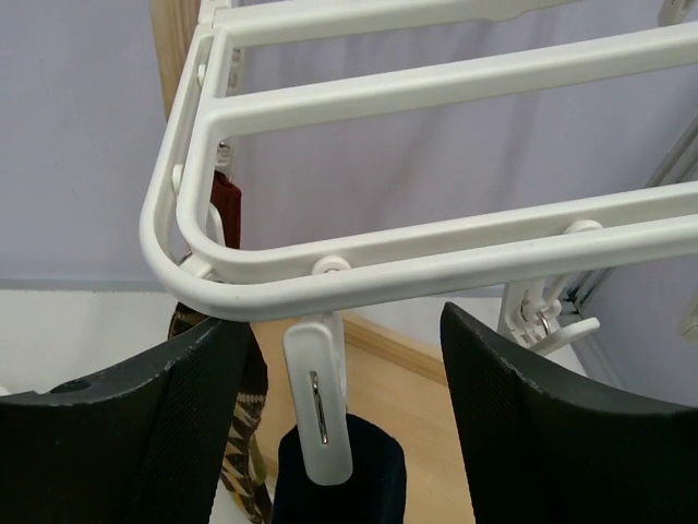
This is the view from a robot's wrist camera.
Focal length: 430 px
Compute the depth of the spot at pixel (130,466) in camera coordinates. (Unit: centimeters)
6.9cm
From where the camera stands, is the spot at pixel (663,319) or the spot at pixel (1,350) closer?
the spot at pixel (1,350)
Please compare the spot at pixel (646,109) and the spot at pixel (170,209) and say which is nearer to the camera.
the spot at pixel (170,209)
